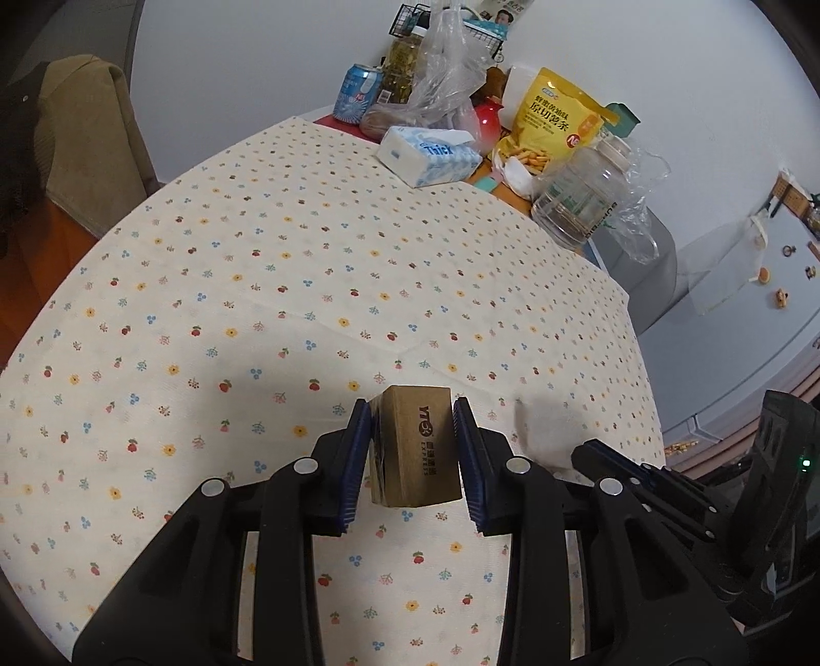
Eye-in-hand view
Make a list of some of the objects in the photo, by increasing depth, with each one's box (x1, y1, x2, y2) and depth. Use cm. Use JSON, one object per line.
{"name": "tissue pack", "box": [376, 127, 482, 188], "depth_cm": 35.8}
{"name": "blue beverage can", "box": [333, 64, 383, 125], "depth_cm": 41.2}
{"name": "clear plastic bag", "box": [360, 0, 494, 140], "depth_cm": 41.6}
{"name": "clear plastic jar", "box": [531, 136, 631, 249], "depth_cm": 44.2}
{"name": "clear plastic bag", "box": [602, 141, 671, 264], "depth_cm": 47.5}
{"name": "yellow snack bag", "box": [497, 68, 619, 174], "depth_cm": 52.5}
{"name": "red container", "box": [475, 96, 503, 155], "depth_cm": 53.0}
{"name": "gray plastic chair", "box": [592, 211, 677, 336], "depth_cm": 82.1}

